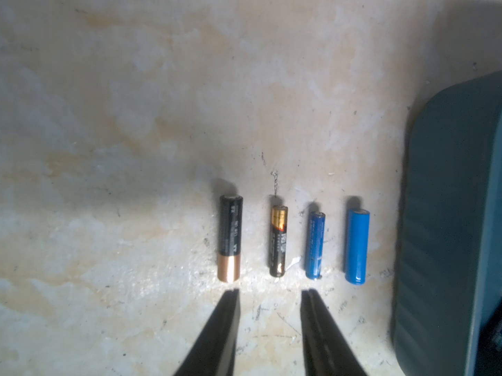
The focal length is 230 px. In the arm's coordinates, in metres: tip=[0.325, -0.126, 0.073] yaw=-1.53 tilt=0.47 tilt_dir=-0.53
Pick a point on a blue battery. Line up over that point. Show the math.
Blue battery: at (317, 218)
Going straight down, the gripper lands at: (253, 243)
Offset right in the image ≈ 0.042 m
Offset up in the image ≈ 0.015 m
Image right, in the arm's axes = (cos(yaw), sin(yaw)) = (cos(-1.53), sin(-1.53)) = (0.041, -0.999)
Image up, in the arm's axes = (-sin(yaw), cos(yaw)) = (0.999, 0.041)
Move = offset right * image right + offset up * image up = 0.042 * (0.041, -0.999) + 0.015 * (0.999, 0.041) = (0.017, -0.041) m
Goal = tip + move = (0.325, -0.126) + (0.017, -0.041) = (0.342, -0.167) m
Distance to move = sqrt(0.017^2 + (-0.041)^2) = 0.044 m
Lined up before moving (within 0.02 m)? 0.044 >= 0.02, so no
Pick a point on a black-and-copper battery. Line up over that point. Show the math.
Black-and-copper battery: at (230, 202)
Going straight down, the gripper lands at: (253, 243)
Offset right in the image ≈ -0.015 m
Offset up in the image ≈ 0.030 m
Image right, in the arm's axes = (cos(yaw), sin(yaw)) = (cos(-1.53), sin(-1.53)) = (0.041, -0.999)
Image up, in the arm's axes = (-sin(yaw), cos(yaw)) = (0.999, 0.041)
Move = offset right * image right + offset up * image up = -0.015 * (0.041, -0.999) + 0.030 * (0.999, 0.041) = (0.029, 0.016) m
Goal = tip + move = (0.325, -0.126) + (0.029, 0.016) = (0.354, -0.110) m
Distance to move = sqrt(0.029^2 + 0.016^2) = 0.033 m
Lined up before moving (within 0.02 m)? 0.033 >= 0.02, so no
